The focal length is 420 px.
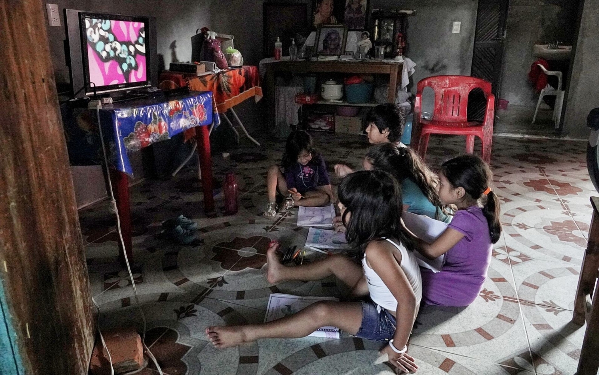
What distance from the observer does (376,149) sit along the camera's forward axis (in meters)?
1.86

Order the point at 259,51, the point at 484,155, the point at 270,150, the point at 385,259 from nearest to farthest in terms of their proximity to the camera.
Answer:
1. the point at 385,259
2. the point at 484,155
3. the point at 270,150
4. the point at 259,51

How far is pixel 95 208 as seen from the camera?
2.42m

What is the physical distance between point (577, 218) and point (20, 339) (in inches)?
104

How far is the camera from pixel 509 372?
124 centimetres

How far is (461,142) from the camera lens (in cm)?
423

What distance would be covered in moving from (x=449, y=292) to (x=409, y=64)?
3351 mm

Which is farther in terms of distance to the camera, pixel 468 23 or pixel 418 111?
pixel 468 23

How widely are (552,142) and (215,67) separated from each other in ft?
11.3

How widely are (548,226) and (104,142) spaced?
2228mm

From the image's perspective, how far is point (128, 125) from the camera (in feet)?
5.26

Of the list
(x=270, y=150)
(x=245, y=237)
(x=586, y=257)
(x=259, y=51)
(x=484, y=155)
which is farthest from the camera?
(x=259, y=51)

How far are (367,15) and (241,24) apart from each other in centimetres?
137

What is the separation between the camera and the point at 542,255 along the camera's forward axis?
195 centimetres

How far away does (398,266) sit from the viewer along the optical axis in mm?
1180

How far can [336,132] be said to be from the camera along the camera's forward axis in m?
4.55

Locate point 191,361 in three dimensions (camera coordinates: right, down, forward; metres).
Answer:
(-0.33, 0.53, 1.26)

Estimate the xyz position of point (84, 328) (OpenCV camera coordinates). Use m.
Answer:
(-0.60, 0.39, 1.16)

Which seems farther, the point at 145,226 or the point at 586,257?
the point at 145,226

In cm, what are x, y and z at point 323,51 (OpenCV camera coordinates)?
(25, -140, 427)

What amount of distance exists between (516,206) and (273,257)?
5.53ft

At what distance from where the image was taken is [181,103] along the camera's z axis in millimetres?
1915
